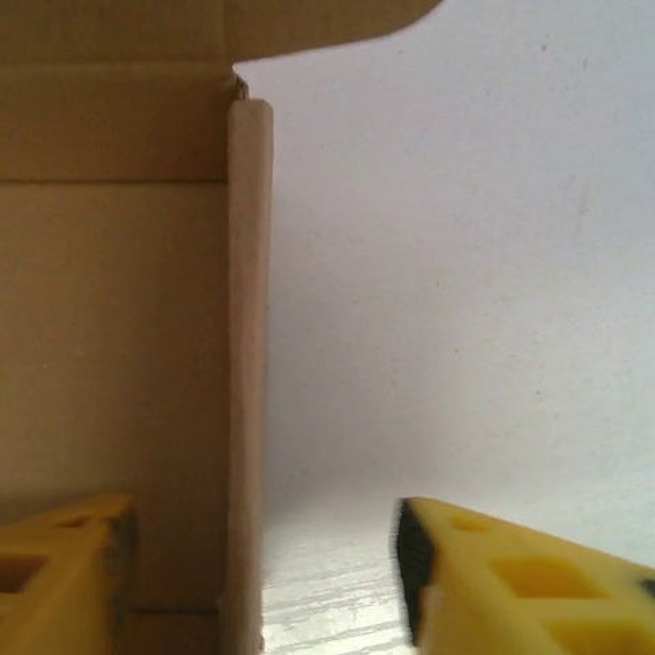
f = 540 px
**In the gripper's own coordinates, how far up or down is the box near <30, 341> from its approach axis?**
Up by 1.7 cm

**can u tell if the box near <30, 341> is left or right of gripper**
Left

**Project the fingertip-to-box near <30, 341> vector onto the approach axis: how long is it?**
3.8 cm

